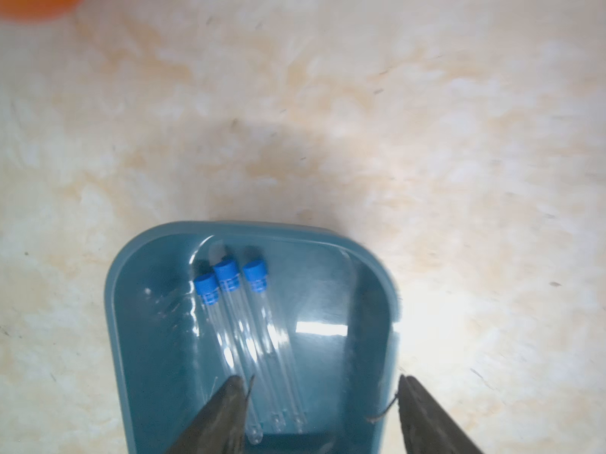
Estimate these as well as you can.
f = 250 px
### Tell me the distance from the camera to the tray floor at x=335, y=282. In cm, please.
19.7 cm

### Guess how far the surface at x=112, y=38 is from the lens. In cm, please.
16.7 cm

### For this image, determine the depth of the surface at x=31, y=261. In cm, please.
20.2 cm

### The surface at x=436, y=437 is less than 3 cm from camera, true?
No

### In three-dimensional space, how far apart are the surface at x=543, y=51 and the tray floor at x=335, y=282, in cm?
19.9 cm

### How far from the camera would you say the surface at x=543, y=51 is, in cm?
16.2 cm

